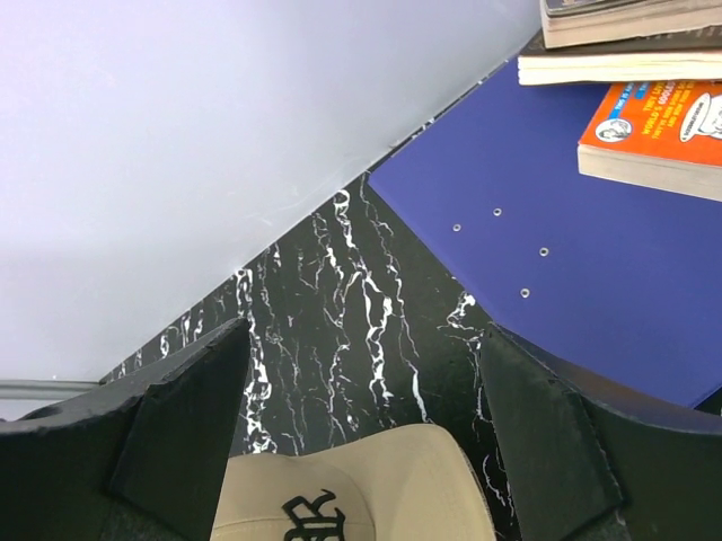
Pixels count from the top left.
> Which edge of the blue binder at (600, 269), right or left as the camera sees it, should a person grab to hold it at the end farthest from the gripper?
[A] right [B] left
[A] right
> After swapping the positions of the blue binder at (600, 269) and the tan cap at (402, 484) in an editor, which side of the blue binder at (600, 269) is the tan cap at (402, 484) on, right or left?
[A] left [B] right
[B] right
> If the image were displayed upside down on a monitor, which of the tan cap at (402, 484) or the blue binder at (600, 269) would a viewer see further down the screen?
[A] the tan cap [B] the blue binder
[B] the blue binder
